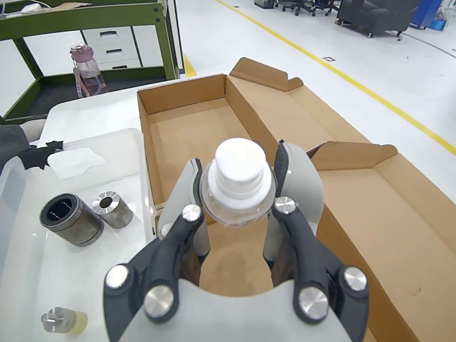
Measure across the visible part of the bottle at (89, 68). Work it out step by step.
Physical size ≈ 9.3 cm
Edge pixels: (74, 72), (98, 67)
Size in the image = √((98 − 74)² + (72 − 67)²) = 25 px
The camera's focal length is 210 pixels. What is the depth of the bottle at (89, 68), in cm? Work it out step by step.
Distance from the camera = focal length × physical size ÷ size in the image = 210 × 9.3 ÷ 25 = 78.1 cm
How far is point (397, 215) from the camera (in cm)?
31.9
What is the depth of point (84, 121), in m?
0.496
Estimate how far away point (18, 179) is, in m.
0.286
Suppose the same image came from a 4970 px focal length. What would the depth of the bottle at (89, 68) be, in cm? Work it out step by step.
Distance from the camera = focal length × physical size ÷ size in the image = 4970 × 9.3 ÷ 25 = 1848.8 cm
